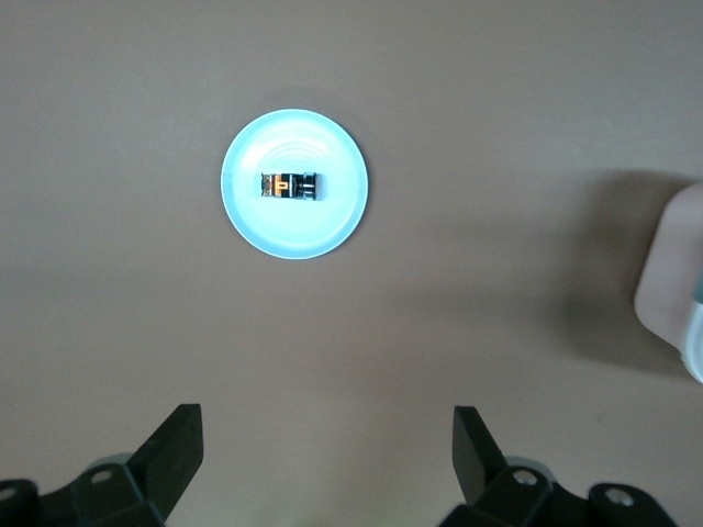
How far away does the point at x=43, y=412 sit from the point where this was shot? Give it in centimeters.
63.6
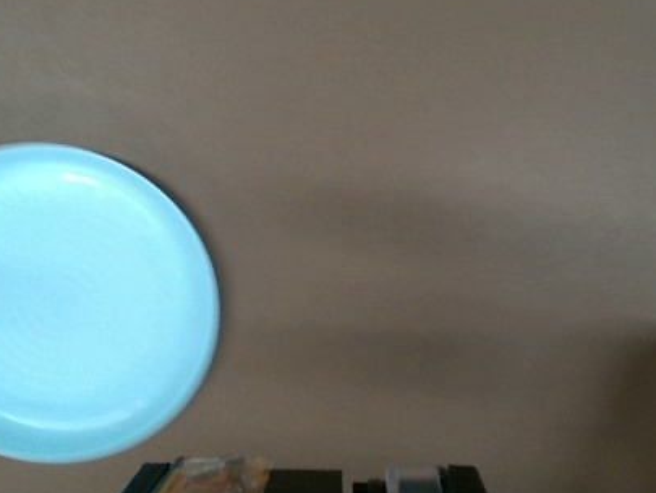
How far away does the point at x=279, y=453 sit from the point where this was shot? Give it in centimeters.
41.2
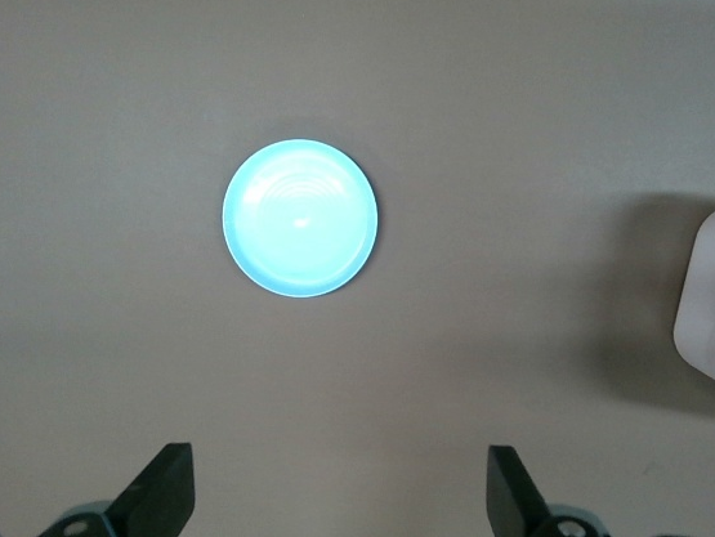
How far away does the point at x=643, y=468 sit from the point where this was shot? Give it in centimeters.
60.6
